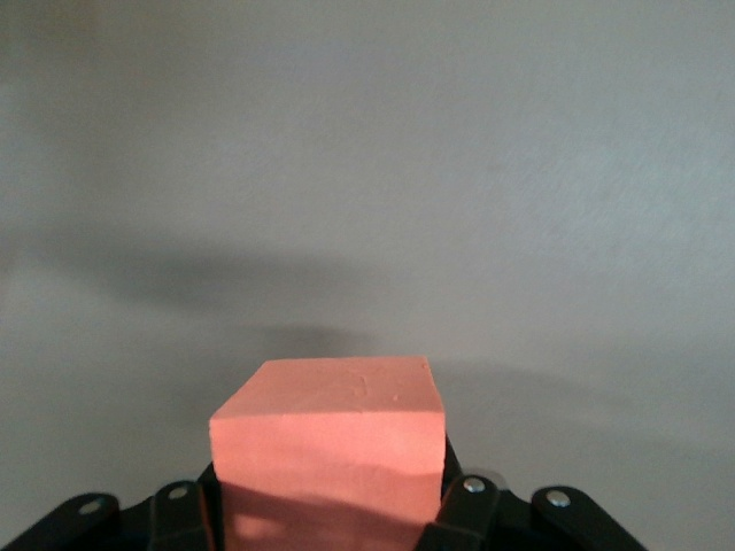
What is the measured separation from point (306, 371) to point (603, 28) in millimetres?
223

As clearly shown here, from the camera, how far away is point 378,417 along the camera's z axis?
108 mm

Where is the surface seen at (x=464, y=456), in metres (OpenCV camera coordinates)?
(0.054, 0.102, 0.253)

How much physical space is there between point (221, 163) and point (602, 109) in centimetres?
20.7

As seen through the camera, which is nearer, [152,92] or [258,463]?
[258,463]

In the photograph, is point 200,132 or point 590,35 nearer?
point 590,35

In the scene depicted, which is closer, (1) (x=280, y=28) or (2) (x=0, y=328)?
(1) (x=280, y=28)

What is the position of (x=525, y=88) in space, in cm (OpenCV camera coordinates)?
(8.1, -9.8, 22.9)

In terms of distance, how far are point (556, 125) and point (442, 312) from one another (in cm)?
11.5

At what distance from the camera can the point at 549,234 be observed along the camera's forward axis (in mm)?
235

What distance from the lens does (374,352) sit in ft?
0.829

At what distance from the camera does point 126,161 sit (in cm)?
25.8

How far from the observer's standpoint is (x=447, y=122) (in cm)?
23.5

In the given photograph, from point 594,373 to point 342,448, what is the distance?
184 millimetres

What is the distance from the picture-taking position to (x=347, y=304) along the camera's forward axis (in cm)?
25.2

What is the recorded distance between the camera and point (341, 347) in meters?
0.255

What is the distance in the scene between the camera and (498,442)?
0.250 m
